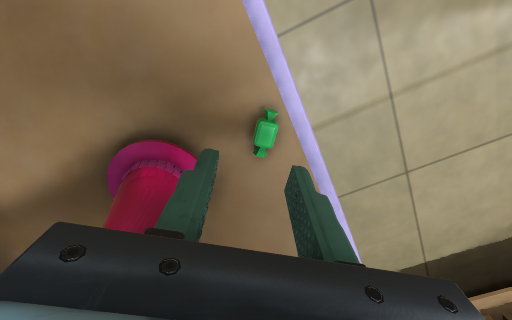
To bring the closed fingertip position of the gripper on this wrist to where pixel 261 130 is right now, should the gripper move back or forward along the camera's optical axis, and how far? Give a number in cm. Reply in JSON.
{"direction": "forward", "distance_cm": 4.6}

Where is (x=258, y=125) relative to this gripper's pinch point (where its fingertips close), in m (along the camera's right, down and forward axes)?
(0.004, -0.035, 0.045)

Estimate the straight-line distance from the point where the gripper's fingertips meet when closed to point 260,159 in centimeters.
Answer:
7.4

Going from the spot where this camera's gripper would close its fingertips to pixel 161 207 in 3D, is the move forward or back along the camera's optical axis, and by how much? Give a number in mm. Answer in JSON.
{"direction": "forward", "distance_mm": 23}

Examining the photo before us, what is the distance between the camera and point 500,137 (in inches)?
43.14

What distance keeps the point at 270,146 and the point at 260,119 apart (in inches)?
0.95

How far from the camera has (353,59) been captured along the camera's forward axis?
94.1cm

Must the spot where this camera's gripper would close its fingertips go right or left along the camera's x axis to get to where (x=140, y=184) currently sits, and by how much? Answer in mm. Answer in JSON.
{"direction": "left", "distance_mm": 84}

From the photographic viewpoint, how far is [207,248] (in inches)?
2.44

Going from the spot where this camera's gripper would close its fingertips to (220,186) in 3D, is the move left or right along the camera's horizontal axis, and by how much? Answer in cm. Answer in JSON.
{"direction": "left", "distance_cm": 3.3}

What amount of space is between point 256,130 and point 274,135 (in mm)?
15

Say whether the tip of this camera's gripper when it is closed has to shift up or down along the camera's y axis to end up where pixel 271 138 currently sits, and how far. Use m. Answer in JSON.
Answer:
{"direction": "up", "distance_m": 0.025}

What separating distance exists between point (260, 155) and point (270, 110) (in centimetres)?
3.9

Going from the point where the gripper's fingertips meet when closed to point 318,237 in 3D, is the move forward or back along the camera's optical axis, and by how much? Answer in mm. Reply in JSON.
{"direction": "back", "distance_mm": 57}

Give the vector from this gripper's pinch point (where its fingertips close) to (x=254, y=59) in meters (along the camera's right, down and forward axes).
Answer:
(0.001, -0.085, 0.035)

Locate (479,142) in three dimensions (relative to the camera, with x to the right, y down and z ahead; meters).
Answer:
(1.019, -0.080, 1.105)

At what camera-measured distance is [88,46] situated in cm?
18.2

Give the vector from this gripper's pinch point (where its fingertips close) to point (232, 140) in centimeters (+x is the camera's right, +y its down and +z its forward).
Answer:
(-1.9, -2.5, 6.4)

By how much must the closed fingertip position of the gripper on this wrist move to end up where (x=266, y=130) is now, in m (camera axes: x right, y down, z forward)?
(0.010, -0.031, 0.046)

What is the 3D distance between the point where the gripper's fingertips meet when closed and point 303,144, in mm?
92
